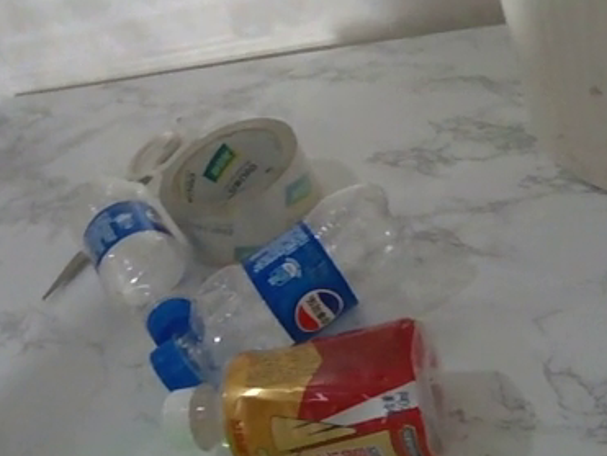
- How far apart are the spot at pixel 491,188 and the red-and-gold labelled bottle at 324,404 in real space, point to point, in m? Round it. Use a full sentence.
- The real-world distance between the spot at pixel 491,188 and the red-and-gold labelled bottle at 324,404 is approximately 0.20 metres.
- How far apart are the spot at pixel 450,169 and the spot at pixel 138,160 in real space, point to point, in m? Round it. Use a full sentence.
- The real-world distance between the spot at pixel 450,169 and the spot at pixel 138,160 is approximately 0.29 metres.
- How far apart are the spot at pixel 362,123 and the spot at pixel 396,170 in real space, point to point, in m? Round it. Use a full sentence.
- The real-world distance between the spot at pixel 362,123 and the spot at pixel 396,170 is approximately 0.07 metres.
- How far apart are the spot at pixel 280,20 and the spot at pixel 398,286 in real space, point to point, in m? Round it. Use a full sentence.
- The real-world distance between the spot at pixel 280,20 and the spot at pixel 398,286 is approximately 0.35 metres.
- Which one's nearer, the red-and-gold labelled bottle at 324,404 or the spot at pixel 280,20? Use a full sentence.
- In this photo, of the red-and-gold labelled bottle at 324,404 and the spot at pixel 280,20, the one closer to the camera is the red-and-gold labelled bottle at 324,404.
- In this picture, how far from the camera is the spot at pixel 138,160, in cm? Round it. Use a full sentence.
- Seen from the camera, the spot at pixel 138,160 lies at a depth of 58 centimetres.
